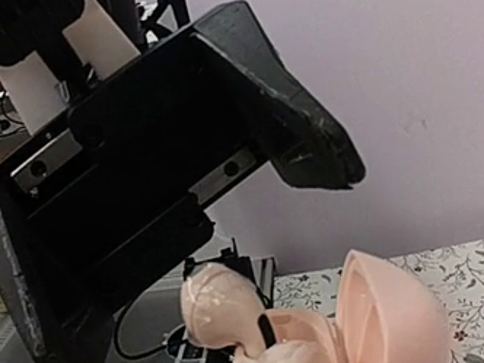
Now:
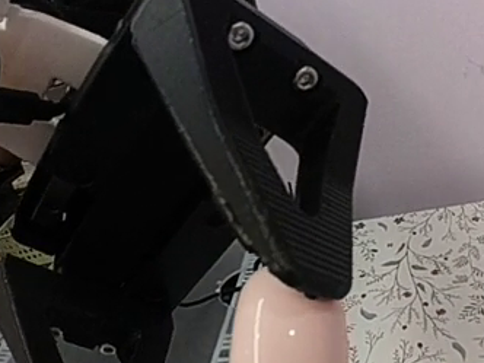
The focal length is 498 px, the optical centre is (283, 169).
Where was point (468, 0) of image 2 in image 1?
[409, 56]
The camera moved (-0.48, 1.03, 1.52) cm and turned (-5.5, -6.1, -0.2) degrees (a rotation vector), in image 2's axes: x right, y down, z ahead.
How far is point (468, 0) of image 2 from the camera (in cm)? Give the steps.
Match in image 1: (409, 56)
Lens distortion: too large to triangulate
Depth by eye ≈ 70.4 cm
